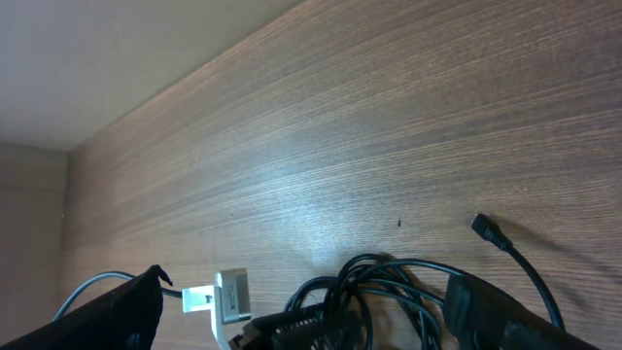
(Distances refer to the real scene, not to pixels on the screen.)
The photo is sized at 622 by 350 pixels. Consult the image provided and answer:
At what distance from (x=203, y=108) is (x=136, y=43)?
0.444ft

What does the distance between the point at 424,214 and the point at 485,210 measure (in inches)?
2.00

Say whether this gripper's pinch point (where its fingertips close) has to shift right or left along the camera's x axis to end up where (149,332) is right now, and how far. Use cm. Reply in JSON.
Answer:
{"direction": "left", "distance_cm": 4.4}

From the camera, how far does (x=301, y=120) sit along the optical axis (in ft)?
1.297

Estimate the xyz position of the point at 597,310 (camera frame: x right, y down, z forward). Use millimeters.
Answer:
(200, 94, 216)

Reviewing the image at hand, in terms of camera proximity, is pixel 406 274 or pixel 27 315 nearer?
pixel 406 274

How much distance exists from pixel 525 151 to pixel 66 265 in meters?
1.008

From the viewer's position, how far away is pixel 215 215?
0.472 meters

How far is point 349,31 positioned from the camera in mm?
367

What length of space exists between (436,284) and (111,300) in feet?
0.886

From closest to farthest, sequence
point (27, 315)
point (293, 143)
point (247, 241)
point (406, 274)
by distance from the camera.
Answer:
1. point (406, 274)
2. point (293, 143)
3. point (247, 241)
4. point (27, 315)

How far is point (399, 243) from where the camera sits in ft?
0.995

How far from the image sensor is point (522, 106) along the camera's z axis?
0.256 metres

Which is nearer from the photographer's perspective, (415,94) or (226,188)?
(415,94)

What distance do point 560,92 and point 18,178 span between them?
110.0 cm

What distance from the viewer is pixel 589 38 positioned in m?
0.236

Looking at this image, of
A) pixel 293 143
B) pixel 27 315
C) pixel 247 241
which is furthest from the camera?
pixel 27 315

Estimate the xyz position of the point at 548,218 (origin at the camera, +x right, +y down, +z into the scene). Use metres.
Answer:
(0.183, 0.033, 0.238)

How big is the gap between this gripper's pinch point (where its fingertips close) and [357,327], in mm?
209

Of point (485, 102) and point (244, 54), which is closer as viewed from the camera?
point (485, 102)

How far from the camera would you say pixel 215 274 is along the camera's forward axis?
0.457 metres

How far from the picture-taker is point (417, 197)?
298mm

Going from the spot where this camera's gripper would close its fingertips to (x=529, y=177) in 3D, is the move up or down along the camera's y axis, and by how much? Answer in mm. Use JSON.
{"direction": "up", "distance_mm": 32}

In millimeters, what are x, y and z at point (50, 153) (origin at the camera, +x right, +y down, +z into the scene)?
(-713, -59, 864)

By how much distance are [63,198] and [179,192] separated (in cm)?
57.1

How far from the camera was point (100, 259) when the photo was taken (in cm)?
69.2

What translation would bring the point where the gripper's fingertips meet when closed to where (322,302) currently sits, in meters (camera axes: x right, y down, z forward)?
(0.016, 0.101, 0.239)
